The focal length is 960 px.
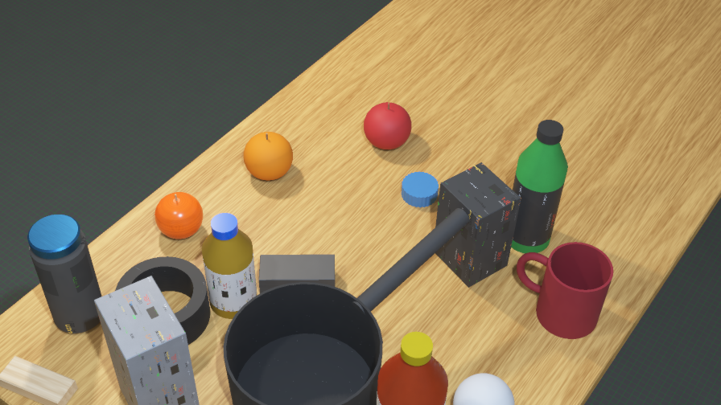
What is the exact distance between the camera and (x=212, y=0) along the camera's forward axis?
272.2cm

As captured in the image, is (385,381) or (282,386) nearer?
(385,381)

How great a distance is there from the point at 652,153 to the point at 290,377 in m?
0.632

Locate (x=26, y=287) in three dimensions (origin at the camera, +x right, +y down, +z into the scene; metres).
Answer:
(-0.694, 0.177, 2.003)

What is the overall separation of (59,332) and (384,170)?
1.585 feet

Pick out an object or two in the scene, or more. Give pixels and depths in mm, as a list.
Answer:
- bottle (539, 188): 1158 mm
- block (295, 270): 1177 mm
- mug (563, 300): 1109 mm
- cap (419, 189): 1295 mm

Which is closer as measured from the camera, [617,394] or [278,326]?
[278,326]

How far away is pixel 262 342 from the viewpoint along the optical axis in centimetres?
112.7

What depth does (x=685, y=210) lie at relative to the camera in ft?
4.280

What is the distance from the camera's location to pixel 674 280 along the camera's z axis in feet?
6.728

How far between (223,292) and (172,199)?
16.4cm

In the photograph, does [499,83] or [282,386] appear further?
[499,83]

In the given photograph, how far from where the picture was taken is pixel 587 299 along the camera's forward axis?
1.098 m

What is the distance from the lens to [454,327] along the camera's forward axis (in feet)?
3.812

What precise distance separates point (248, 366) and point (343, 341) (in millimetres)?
115

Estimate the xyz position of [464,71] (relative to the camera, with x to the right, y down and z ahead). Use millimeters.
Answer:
(163, -205, 1502)

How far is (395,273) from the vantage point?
3.555ft

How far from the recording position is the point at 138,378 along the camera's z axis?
955mm
